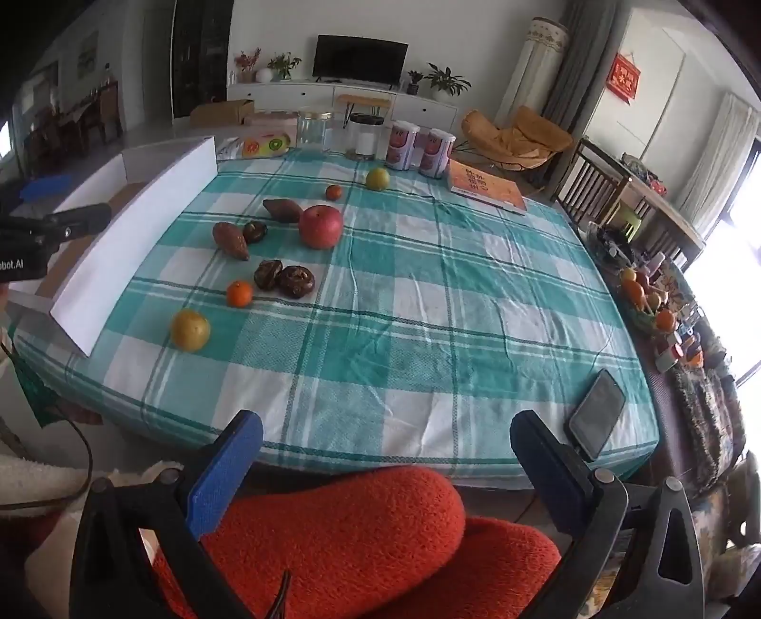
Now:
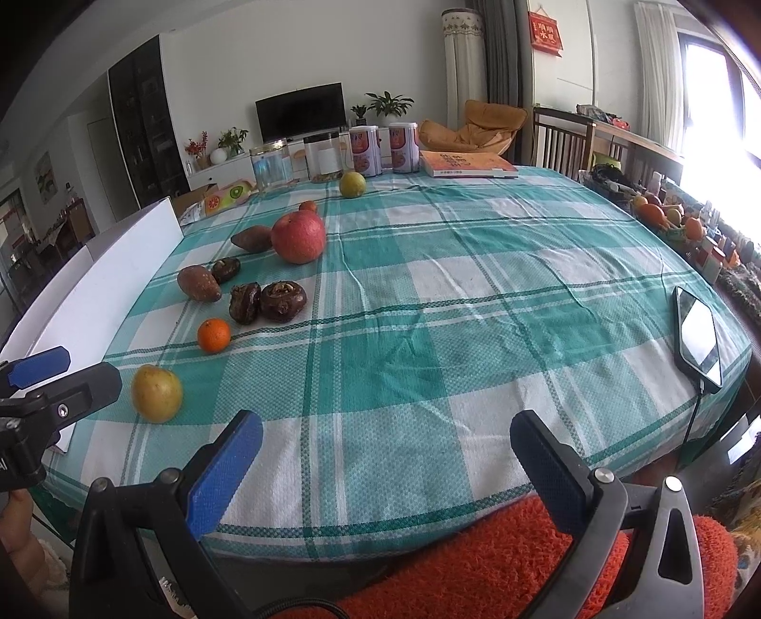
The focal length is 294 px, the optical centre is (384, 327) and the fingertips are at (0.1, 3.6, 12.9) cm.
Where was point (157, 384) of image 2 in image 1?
[196, 327]
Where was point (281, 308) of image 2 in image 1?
[295, 290]
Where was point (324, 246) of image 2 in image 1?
[338, 240]
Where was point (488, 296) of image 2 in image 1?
[442, 326]
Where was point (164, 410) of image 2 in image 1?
[196, 345]
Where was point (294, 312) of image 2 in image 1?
[303, 294]
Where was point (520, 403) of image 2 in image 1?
[429, 409]
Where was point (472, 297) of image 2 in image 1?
[430, 323]
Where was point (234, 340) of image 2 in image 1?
[254, 300]
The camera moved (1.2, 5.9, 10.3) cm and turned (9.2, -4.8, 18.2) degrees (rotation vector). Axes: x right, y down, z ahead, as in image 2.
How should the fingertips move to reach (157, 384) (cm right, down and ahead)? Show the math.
Same point in image 1: (196, 327)
Lens distortion: too large to triangulate
Depth ≈ 17.2 cm
Right of the camera ≈ -17.5 cm
Down from the camera ≈ 4.3 cm
Offset = (right, down, depth) - fingertips = (-17.5, 4.3, 17.2) - (0.1, 3.6, 12.9) = (-17.6, 0.7, 4.3) cm
Between the fingers? no
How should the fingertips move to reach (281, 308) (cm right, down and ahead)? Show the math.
Same point in image 1: (295, 290)
Lens distortion: small
Without the rotation = (295, 290) rotated by (-9.2, 4.8, -18.2) degrees = (321, 362)
Shift in y = 362 - 308 = 54 px
Pixels from centre = 362 - 327 = 35 px
Depth = (focal length × move down - pixels from centre × move ahead) / shift = (294 × 5.9 - 35 × 10.3) / 54 = (1734.6 - 360.5) / 54 = 1374.1 / 54 = 25.4 cm
Right of the camera ≈ -9.4 cm
Down from the camera ≈ -1.8 cm
Offset = (right, down, depth) - fingertips = (-9.4, -1.8, 25.4) - (0.1, 3.6, 12.9) = (-9.5, -5.4, 12.5) cm
Between the fingers? no
